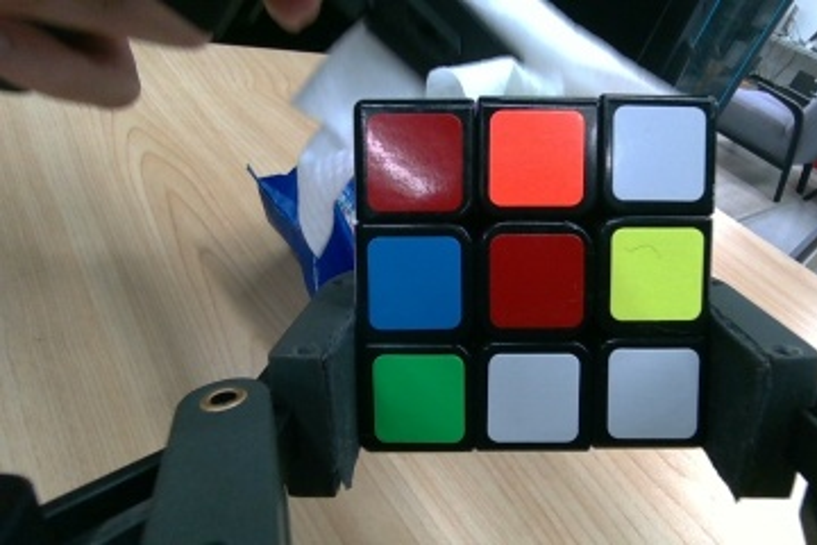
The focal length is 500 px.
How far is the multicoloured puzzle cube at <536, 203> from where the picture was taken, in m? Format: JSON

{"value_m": 0.079}

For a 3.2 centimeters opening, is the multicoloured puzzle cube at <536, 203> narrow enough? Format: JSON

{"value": false}

